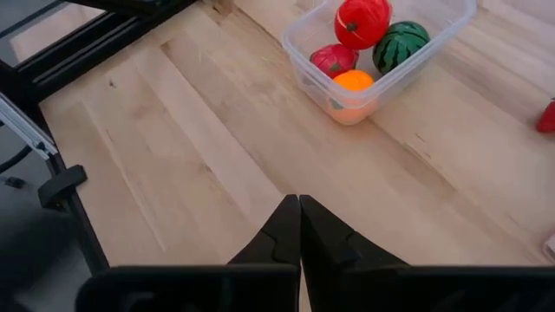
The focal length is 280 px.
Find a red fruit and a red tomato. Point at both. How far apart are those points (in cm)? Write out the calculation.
Red fruit: pixel (334, 59), depth ≈ 31.4 cm
Red tomato: pixel (362, 16), depth ≈ 28.9 cm
Difference across the image ≈ 4.3 cm
Depth difference = 31.4 − 28.9 = 2.5 cm
Distance = √(difference across the image² + depth difference²) = √(4.3² + 2.5²) = 5.0 cm
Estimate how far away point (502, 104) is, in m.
0.31
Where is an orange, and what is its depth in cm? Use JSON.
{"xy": [355, 81], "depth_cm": 29.4}
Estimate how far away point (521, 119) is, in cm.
30.4
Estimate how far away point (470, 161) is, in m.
0.29
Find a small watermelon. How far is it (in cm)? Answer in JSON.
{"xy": [405, 38], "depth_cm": 29.5}
